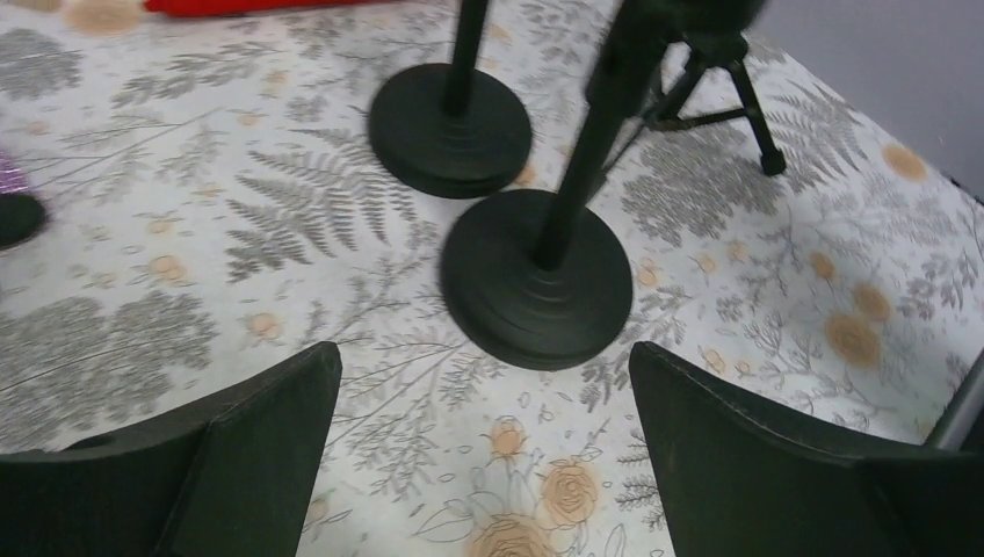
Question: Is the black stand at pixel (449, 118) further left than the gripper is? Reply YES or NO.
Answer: YES

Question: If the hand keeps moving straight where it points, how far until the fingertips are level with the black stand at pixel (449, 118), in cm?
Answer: ~20.0 cm

